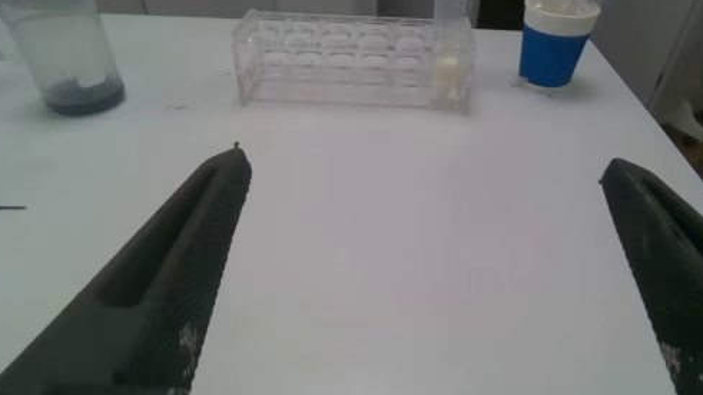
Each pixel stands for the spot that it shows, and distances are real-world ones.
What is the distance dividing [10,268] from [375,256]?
0.246 meters

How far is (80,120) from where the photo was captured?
47.1cm

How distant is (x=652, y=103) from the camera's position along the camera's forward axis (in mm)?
1502

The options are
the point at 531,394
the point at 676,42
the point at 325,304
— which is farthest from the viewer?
the point at 676,42

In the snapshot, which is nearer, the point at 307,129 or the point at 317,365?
the point at 317,365

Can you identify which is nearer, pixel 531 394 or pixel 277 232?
pixel 531 394

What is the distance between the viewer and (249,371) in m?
0.267

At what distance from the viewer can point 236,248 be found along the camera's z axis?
337mm

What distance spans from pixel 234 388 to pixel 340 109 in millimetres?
298

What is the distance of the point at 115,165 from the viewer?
1.359ft

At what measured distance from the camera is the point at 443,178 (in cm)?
39.2

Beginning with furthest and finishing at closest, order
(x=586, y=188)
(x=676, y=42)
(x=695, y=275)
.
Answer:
(x=676, y=42) → (x=586, y=188) → (x=695, y=275)

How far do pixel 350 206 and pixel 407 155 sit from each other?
0.278 ft

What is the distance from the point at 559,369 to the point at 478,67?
39.3cm

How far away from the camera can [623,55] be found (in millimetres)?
1454

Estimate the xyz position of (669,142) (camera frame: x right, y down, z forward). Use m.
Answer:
(0.311, -0.054, 0.428)

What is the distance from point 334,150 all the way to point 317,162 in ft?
0.074

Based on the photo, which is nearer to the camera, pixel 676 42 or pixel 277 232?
pixel 277 232

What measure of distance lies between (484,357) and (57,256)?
29.3cm

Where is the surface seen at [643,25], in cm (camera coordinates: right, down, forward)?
(92.0, -54.4, 137.8)

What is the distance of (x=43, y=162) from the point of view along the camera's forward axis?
42.1 centimetres

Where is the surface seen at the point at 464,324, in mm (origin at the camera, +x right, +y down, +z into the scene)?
(70, 78, 284)

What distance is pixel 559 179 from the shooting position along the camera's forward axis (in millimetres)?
387
